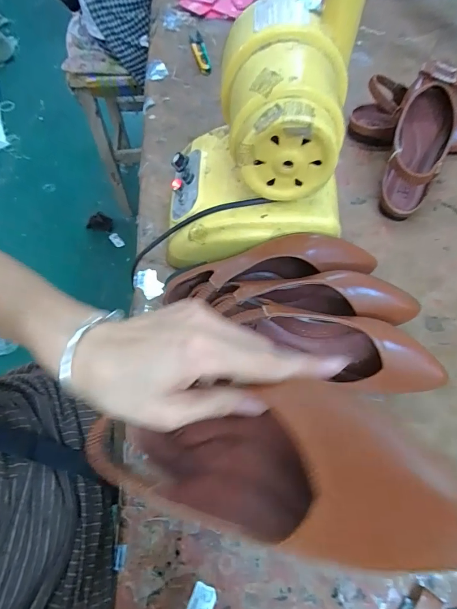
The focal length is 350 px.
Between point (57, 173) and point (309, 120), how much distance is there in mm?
1706

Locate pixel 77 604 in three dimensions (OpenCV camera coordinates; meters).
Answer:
(-0.154, 0.306, 0.335)

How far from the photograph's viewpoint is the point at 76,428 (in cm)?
41.2

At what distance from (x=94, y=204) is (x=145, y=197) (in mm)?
1087

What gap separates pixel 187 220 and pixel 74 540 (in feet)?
1.220

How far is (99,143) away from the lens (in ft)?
3.972

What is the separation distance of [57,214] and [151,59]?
1024mm

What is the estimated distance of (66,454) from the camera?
37.6 centimetres

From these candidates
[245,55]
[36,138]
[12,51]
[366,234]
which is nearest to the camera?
[245,55]

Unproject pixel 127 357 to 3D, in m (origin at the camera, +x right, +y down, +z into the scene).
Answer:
(-0.057, 0.031, 0.197)

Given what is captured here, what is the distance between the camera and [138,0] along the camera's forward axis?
869 mm

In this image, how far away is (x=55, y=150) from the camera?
1.796 m

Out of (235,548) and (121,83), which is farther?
(121,83)

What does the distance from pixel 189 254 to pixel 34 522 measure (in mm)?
321

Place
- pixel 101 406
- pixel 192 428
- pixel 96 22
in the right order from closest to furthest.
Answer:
pixel 101 406 < pixel 192 428 < pixel 96 22

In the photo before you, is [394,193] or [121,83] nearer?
[394,193]

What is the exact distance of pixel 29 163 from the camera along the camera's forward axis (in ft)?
5.436

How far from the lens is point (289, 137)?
0.308 metres

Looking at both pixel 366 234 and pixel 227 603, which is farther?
pixel 366 234

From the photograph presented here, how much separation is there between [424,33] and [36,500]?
37.83 inches

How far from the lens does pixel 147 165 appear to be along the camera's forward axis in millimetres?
547

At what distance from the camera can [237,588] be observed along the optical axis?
0.936 ft

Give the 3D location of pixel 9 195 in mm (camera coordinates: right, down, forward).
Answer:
(-932, -453, 1572)
